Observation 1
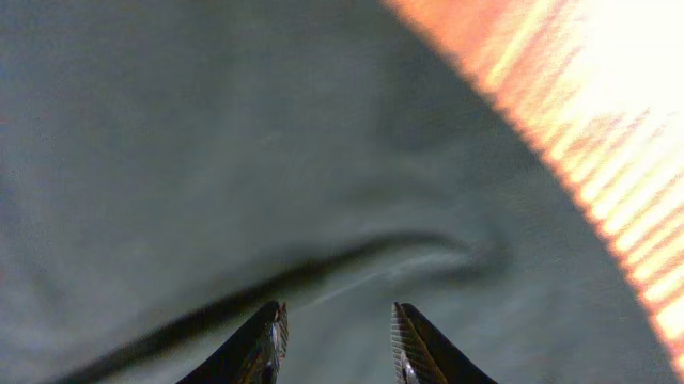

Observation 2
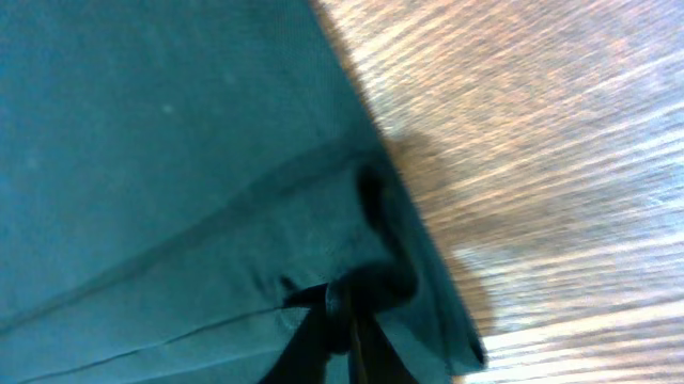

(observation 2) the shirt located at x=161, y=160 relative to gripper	2.7 inches left; 1.0 inches up; 2.1 inches forward
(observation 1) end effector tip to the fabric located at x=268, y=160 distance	2.9 inches
